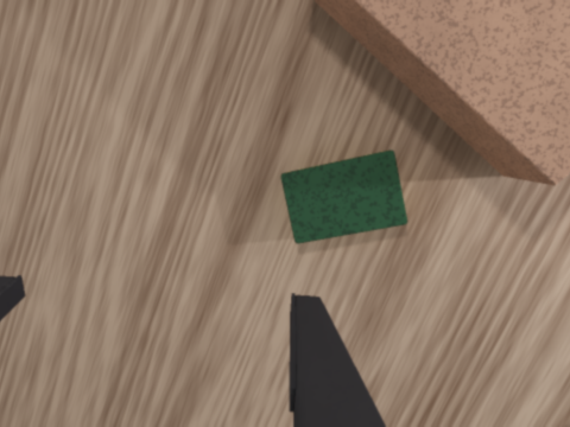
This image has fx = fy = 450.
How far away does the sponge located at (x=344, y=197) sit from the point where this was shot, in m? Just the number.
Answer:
0.339
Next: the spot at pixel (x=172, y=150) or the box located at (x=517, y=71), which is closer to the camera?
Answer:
box located at (x=517, y=71)
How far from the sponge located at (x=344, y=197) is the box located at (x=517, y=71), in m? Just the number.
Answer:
0.140
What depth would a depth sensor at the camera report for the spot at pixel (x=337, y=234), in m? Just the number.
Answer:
0.344
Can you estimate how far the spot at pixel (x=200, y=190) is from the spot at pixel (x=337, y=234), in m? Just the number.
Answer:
0.128
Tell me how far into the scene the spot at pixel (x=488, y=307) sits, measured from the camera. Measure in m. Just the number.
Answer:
0.358
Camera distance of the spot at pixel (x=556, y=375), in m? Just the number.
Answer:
0.356
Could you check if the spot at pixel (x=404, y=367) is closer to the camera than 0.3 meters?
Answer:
no
